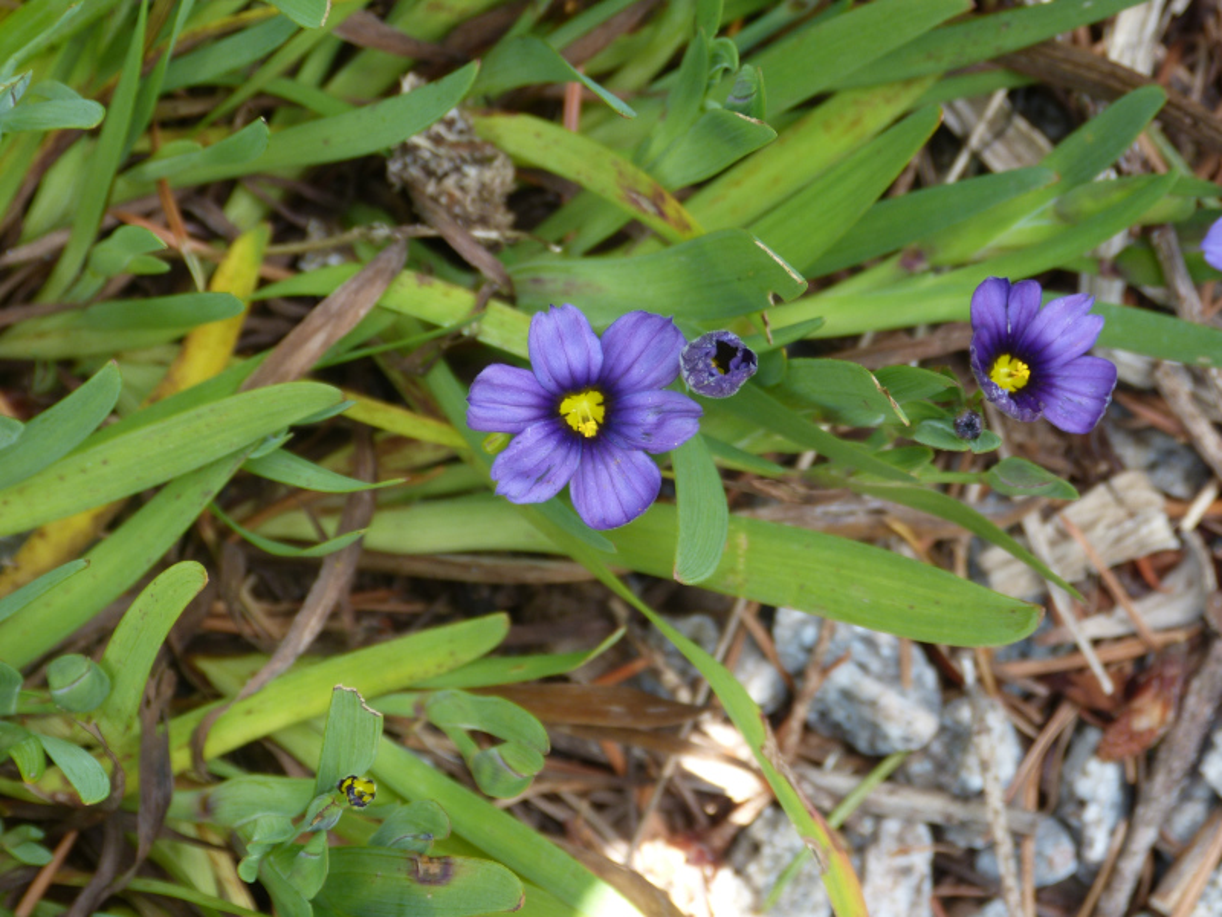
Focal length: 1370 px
Operator: Seen from the camera, which is farther off, the purple flower @ (587, 413) or the spot at (397, 602)?
Robot: In this photo, of the purple flower @ (587, 413) and the spot at (397, 602), the more distant one is the spot at (397, 602).
Operator: the camera and the white rock @ (863, 685) more than 0.4 meters apart? (Y/N)
Robot: N
Operator: What is the distance between the camera and the wood chip @ (1103, 524)?
Robot: Along the camera's viewing axis, the wood chip @ (1103, 524) is 0.198 meters out.
Operator: I'd like to know the distance between the dry grass blade @ (313, 599) and the purple flower @ (587, 413).
Robot: The vector from the dry grass blade @ (313, 599) to the purple flower @ (587, 413) has a length of 0.046 meters.
Operator: Of the spot at (1179, 23) and the spot at (512, 147), which sits deeper in the scene?
Robot: Between the spot at (1179, 23) and the spot at (512, 147), the greater distance from the camera belongs to the spot at (1179, 23).
